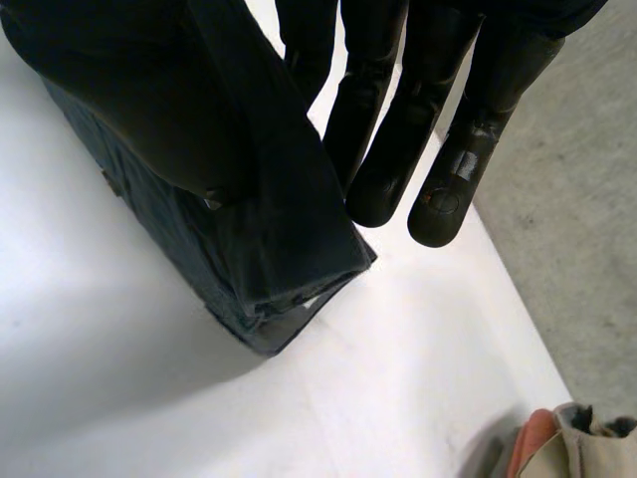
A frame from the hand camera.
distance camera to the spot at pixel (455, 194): 11.3 centimetres
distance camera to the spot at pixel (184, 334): 28.1 centimetres
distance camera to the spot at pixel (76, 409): 22.1 centimetres
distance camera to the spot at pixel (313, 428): 31.5 centimetres
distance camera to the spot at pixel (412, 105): 12.1 centimetres
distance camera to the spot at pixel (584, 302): 64.7 centimetres
